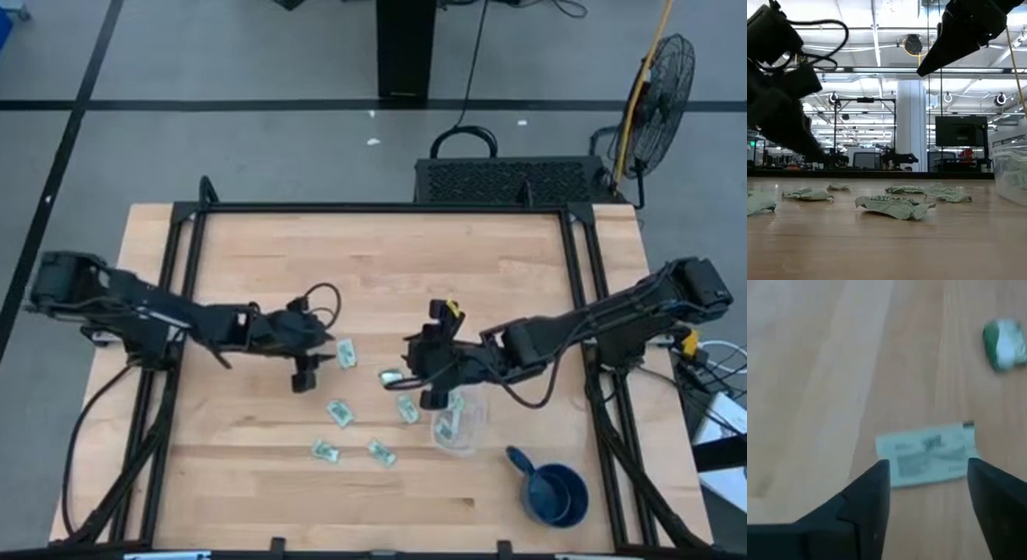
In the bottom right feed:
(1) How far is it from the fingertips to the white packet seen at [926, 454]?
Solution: 0.044 m
